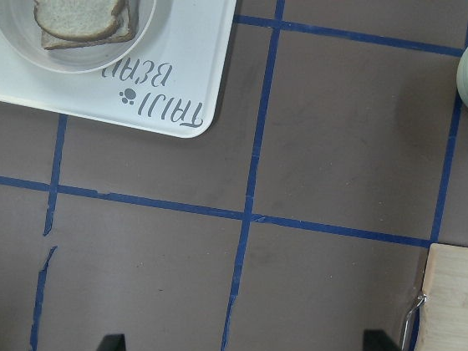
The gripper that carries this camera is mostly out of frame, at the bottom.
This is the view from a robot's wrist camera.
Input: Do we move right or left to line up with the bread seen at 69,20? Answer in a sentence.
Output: With the gripper as reference, the bread seen at 69,20 sits to the left.
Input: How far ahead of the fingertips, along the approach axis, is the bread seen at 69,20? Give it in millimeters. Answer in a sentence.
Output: The axial distance from the jaws to the bread seen at 69,20 is 305 mm.
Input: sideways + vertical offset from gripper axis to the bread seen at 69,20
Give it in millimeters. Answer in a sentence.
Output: The sideways and vertical offset from the gripper's axis to the bread seen at 69,20 is 178 mm left and 238 mm up.
